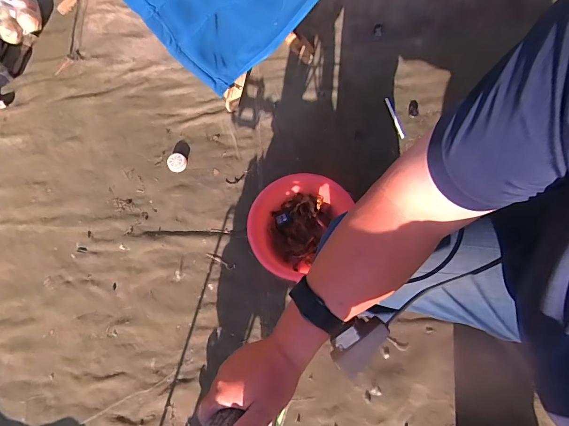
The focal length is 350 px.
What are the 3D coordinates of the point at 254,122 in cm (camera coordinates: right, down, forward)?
(-8.8, -26.8, 104.1)

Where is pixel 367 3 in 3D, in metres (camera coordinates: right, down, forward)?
(0.264, -0.665, 1.117)

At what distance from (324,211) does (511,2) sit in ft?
2.850

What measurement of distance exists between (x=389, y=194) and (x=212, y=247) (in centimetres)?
64.5

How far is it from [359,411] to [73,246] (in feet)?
2.755

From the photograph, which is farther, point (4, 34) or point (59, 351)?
point (4, 34)

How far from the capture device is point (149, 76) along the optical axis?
111.8 centimetres

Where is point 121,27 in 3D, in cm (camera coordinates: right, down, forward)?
(-54.7, -62.1, 118.1)

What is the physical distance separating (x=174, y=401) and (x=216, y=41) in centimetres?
80.2

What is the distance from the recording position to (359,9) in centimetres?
111.2

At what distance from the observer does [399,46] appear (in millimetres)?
1040

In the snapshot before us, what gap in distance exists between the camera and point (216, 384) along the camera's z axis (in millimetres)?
383

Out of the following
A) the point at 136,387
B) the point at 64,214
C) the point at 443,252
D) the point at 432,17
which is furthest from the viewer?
the point at 432,17

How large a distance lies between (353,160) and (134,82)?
728 mm

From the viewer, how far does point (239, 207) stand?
0.974 m

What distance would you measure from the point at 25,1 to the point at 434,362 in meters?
1.628

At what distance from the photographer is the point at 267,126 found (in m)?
1.014

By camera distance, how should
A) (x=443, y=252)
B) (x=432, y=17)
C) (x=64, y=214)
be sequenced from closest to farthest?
1. (x=443, y=252)
2. (x=64, y=214)
3. (x=432, y=17)

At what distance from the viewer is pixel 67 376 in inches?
33.77

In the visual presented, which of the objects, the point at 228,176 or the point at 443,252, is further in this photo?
the point at 228,176

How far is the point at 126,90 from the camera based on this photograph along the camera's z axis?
1091 millimetres

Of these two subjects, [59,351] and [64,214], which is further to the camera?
[64,214]

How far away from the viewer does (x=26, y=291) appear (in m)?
0.921
